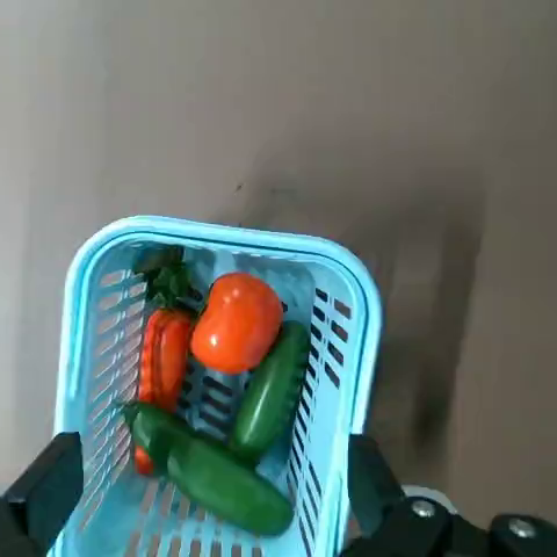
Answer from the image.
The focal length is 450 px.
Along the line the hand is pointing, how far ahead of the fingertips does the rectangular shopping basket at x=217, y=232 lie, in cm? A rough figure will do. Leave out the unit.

13

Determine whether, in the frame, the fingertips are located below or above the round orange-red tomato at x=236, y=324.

below

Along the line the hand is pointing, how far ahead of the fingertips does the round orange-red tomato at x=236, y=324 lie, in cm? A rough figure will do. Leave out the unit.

20

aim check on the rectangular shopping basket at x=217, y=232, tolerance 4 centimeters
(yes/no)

no

